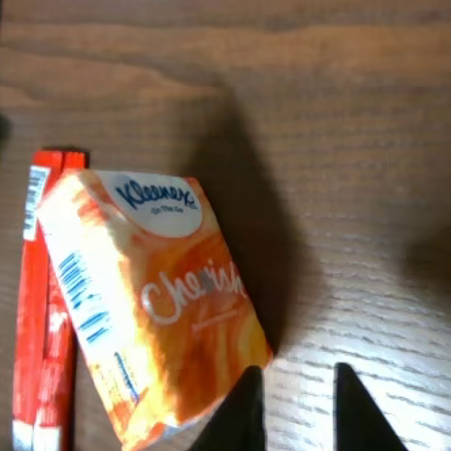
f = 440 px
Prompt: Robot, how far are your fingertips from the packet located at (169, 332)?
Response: 4 cm from the fingertips.

